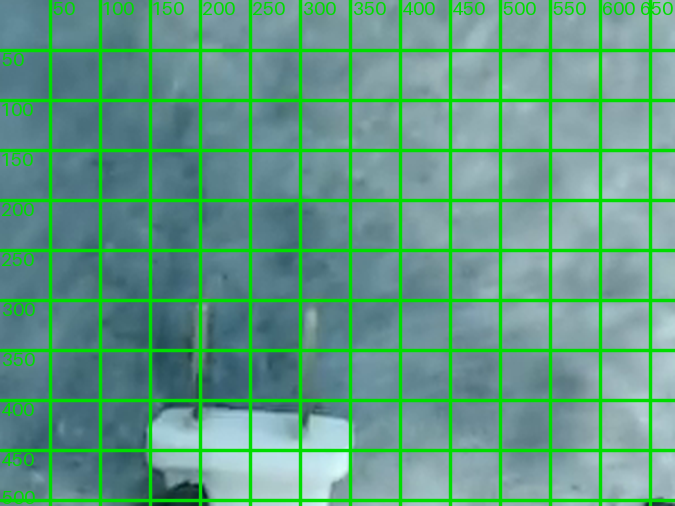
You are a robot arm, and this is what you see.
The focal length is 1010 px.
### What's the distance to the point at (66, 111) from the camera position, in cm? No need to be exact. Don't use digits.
Twelve centimetres

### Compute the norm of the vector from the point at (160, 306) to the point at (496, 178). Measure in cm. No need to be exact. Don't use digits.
Five centimetres

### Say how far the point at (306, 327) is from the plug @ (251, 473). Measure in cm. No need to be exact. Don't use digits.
Two centimetres

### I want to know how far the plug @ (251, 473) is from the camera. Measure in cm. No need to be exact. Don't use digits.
Twelve centimetres

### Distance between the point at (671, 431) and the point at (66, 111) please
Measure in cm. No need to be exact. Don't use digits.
Nine centimetres

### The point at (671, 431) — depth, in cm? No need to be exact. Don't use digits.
Fourteen centimetres

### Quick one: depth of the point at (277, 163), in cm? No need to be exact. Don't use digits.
Thirteen centimetres

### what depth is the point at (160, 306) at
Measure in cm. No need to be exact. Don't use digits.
Thirteen centimetres

